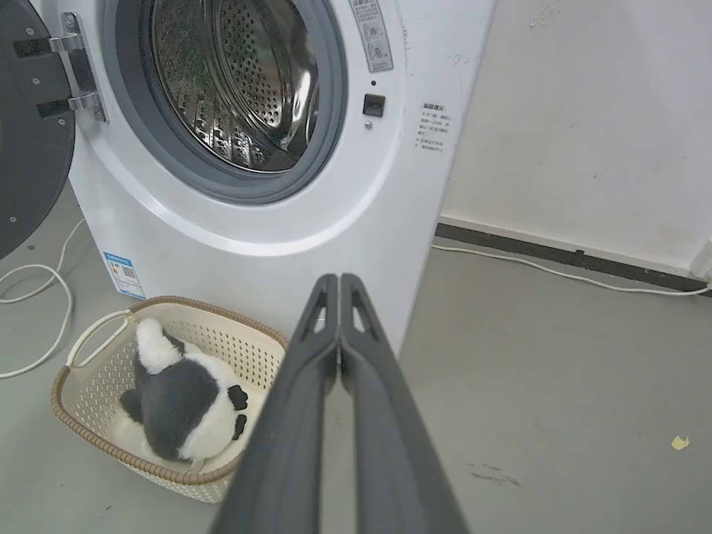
(1) Which one is more in the foreground, the surface at (401,137) or the surface at (214,139)?
Solution: The surface at (401,137).
(2) Which one is more in the foreground, the surface at (86,280) or the surface at (392,21)?
Solution: The surface at (392,21).
(3) Which one is more in the foreground, the surface at (673,179) or the surface at (570,435)?
Solution: The surface at (570,435).
(4) Distance from the surface at (214,139) to the surface at (90,42)?
Solution: 229 mm.
(5) From where this photo was taken, how far away is the surface at (90,42)?
Solution: 435 mm.
(6) What is the Euclidean distance between the surface at (401,137) and the surface at (392,21)?
Solution: 106 mm.
(7) Distance between the surface at (673,179) and the surface at (86,280) please
Solution: 1336 mm.
